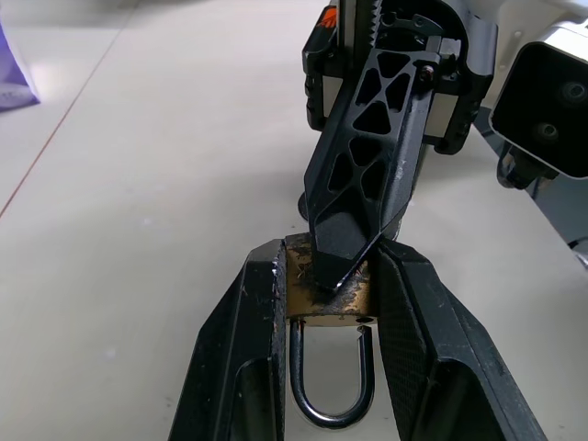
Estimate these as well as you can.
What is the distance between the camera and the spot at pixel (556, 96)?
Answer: 11.4 cm
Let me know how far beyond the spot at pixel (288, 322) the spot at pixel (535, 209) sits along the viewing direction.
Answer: 17.4 cm
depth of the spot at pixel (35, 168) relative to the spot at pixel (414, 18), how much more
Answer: 17.0 cm
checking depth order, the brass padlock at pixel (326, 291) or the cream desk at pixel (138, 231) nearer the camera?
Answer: The brass padlock
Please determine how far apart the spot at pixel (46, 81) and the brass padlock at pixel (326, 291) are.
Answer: 43.7 cm
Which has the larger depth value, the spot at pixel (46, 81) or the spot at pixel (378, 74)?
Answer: The spot at pixel (46, 81)
